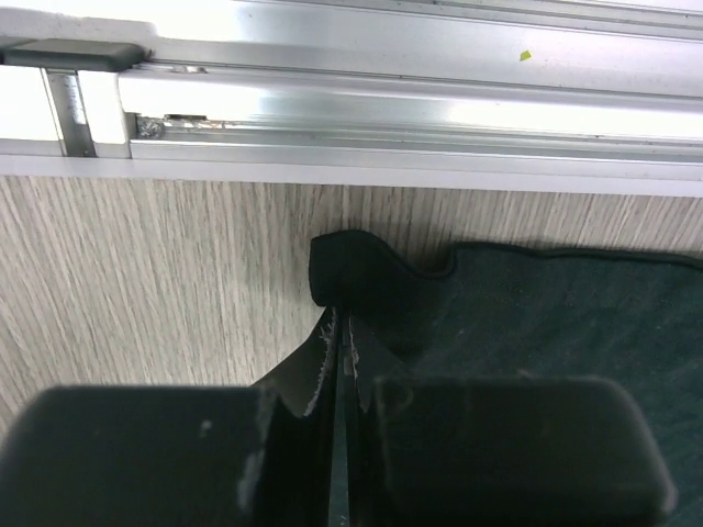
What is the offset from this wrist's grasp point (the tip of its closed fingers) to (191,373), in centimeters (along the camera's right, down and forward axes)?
(-5.6, 2.2, 0.9)

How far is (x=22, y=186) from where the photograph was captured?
11.7 cm

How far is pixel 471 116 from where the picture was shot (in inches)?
5.43

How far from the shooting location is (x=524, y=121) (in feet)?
0.459

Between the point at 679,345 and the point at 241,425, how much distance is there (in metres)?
0.209

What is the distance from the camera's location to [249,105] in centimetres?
12.7

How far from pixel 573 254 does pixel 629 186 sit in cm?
2.9

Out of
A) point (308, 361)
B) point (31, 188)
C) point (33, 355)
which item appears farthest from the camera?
point (33, 355)

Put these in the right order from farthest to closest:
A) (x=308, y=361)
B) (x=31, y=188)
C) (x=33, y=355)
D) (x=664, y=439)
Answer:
(x=664, y=439) > (x=33, y=355) > (x=31, y=188) > (x=308, y=361)

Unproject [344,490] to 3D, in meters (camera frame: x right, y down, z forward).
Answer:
(-0.002, 0.055, 0.106)

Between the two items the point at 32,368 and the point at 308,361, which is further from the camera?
the point at 32,368

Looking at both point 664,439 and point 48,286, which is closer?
point 48,286

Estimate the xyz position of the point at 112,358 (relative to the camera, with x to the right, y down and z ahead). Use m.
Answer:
(-0.084, 0.032, 0.150)

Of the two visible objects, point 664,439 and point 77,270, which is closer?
point 77,270

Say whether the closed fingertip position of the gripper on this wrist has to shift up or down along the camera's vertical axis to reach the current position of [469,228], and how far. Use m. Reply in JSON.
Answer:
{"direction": "up", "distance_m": 0.030}

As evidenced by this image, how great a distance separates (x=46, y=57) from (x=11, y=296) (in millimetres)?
72

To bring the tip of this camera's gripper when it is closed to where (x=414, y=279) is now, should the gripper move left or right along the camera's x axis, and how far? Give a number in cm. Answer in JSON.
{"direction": "right", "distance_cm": 2.4}

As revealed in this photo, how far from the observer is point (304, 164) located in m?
0.129

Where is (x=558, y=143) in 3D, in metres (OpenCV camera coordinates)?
(0.068, -0.041, 0.141)

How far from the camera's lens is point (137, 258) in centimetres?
13.2

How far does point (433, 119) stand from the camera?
137mm

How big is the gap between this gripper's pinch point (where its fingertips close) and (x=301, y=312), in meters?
0.015

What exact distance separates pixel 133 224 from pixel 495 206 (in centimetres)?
11.2

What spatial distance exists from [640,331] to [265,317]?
14.9 cm

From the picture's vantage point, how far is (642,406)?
0.202 meters

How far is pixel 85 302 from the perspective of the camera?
0.137 metres

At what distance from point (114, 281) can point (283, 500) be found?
0.117 m
